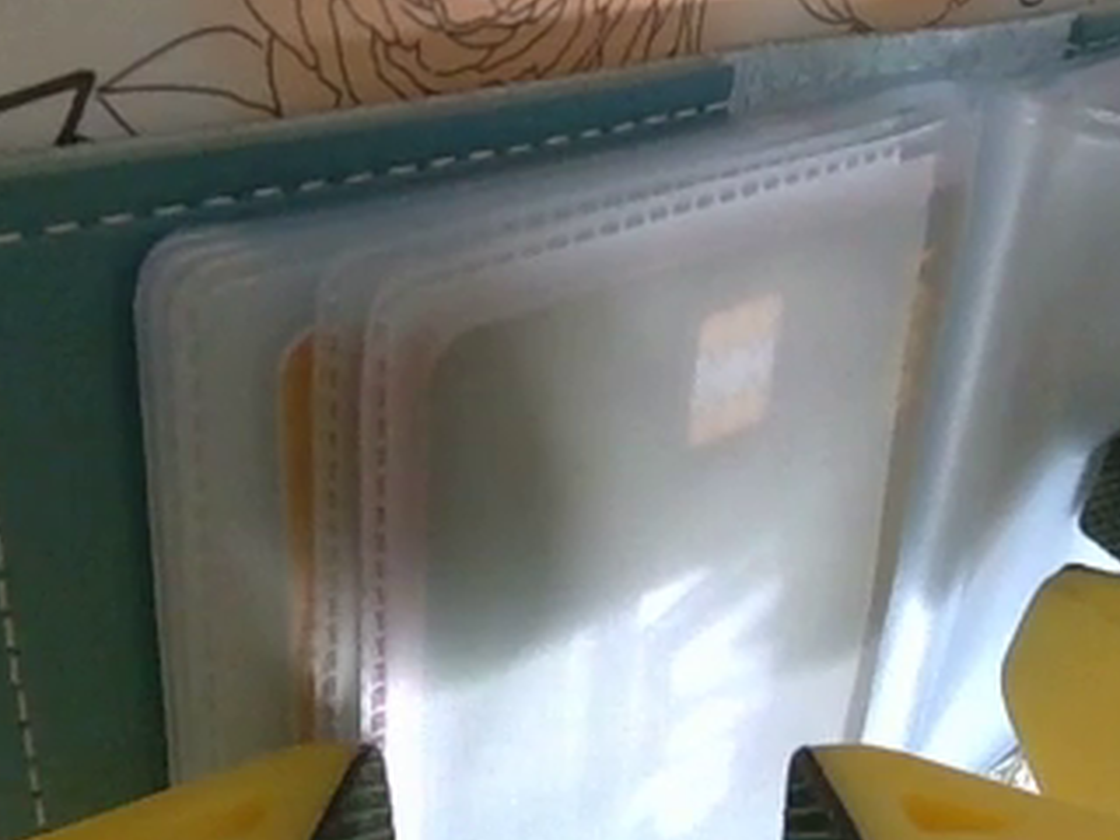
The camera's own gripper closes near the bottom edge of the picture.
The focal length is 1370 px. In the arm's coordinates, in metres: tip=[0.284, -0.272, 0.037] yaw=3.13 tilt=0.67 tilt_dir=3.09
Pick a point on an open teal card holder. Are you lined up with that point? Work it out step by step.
Open teal card holder: at (40, 512)
Spot straight below the gripper: (509, 727)
Error right in the image ≈ -0.026 m
Error up in the image ≈ 0.027 m
Image right, in the arm's axes = (cos(yaw), sin(yaw)) = (cos(3.13), sin(3.13)) = (-1.000, 0.012)
Image up, in the arm's axes = (-sin(yaw), cos(yaw)) = (-0.012, -1.000)
Move = error right * image right + error up * image up = -0.026 * (-1.000, 0.012) + 0.027 * (-0.012, -1.000) = (0.026, -0.027) m
New position = tip + move = (0.284, -0.272) + (0.026, -0.027) = (0.310, -0.299) m
Distance to move = sqrt(0.026^2 + (-0.027)^2) = 0.037 m
Lined up (within 0.02 m)? 0.037 >= 0.02, so no
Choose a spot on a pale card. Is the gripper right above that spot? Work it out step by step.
Pale card: at (610, 512)
Spot straight below the gripper: (509, 727)
Error right in the image ≈ 0.010 m
Error up in the image ≈ 0.015 m
Image right, in the arm's axes = (cos(yaw), sin(yaw)) = (cos(3.13), sin(3.13)) = (-1.000, 0.012)
Image up, in the arm's axes = (-sin(yaw), cos(yaw)) = (-0.012, -1.000)
Move = error right * image right + error up * image up = 0.010 * (-1.000, 0.012) + 0.015 * (-0.012, -1.000) = (-0.010, -0.015) m
New position = tip + move = (0.284, -0.272) + (-0.010, -0.015) = (0.274, -0.287) m
Distance to move = sqrt((-0.010)^2 + (-0.015)^2) = 0.018 m
Lined up (within 0.02 m)? 0.018 < 0.02, so yes
